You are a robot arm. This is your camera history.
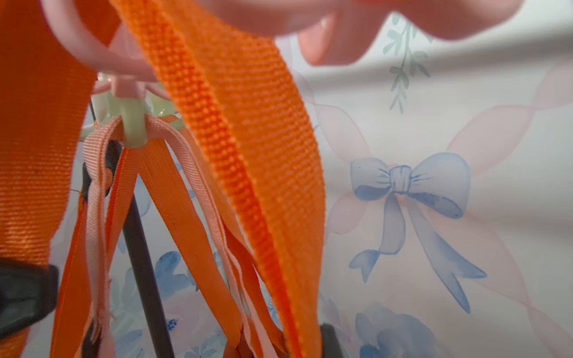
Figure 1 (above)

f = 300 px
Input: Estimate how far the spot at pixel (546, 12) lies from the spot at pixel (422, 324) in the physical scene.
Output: 0.305 meters
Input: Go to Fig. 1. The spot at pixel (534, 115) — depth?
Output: 0.212 meters
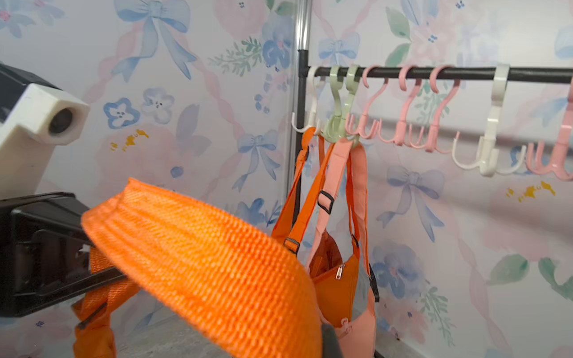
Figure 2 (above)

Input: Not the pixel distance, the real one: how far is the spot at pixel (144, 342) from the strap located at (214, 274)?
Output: 0.764 meters
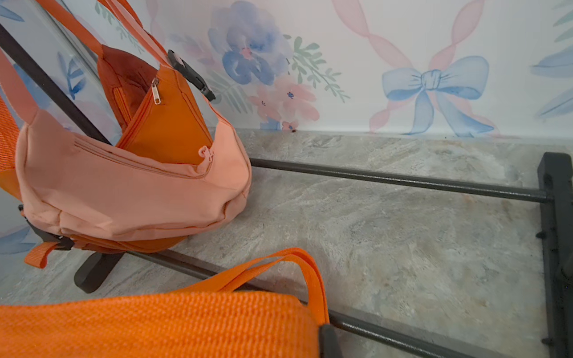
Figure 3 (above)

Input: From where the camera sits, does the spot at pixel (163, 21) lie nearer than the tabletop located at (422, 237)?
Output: no
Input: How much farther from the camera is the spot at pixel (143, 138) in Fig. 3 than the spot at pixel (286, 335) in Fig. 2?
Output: 0.398 meters
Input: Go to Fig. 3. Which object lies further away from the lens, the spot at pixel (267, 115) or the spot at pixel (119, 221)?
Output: the spot at pixel (267, 115)
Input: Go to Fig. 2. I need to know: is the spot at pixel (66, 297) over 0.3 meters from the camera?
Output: no
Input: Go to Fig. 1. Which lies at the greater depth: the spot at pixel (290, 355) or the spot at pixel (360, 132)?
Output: the spot at pixel (360, 132)
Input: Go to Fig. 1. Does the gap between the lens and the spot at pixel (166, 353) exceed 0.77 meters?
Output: no
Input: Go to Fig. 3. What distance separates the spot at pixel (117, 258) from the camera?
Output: 0.491 meters
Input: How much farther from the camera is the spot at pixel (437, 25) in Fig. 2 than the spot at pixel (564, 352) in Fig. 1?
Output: 0.373 meters
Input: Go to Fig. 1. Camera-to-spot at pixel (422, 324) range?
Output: 0.332 meters
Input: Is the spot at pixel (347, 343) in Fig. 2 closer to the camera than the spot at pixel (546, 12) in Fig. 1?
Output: no
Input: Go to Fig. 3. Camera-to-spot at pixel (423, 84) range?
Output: 0.418 meters
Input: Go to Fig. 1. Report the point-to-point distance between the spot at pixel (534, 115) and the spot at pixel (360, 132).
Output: 0.172 meters
